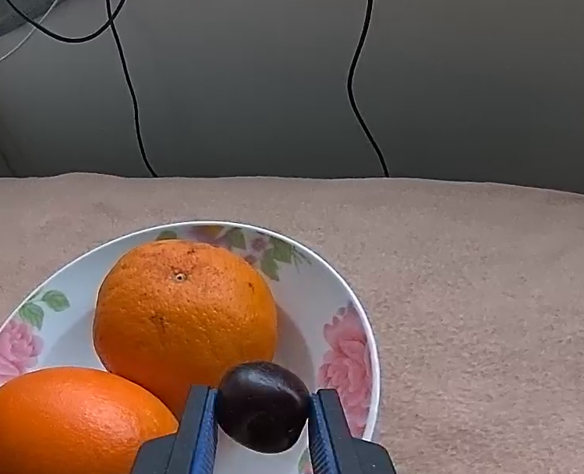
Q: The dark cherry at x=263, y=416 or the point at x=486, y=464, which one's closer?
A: The dark cherry at x=263, y=416
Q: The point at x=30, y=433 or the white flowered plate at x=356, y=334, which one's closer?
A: The point at x=30, y=433
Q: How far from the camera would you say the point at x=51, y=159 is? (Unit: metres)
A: 0.555 metres
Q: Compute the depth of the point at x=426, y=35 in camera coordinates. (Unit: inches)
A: 13.9 inches
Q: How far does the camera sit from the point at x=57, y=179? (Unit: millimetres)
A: 364 millimetres
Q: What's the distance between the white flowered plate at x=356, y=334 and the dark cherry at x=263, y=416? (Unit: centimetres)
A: 7.6 centimetres
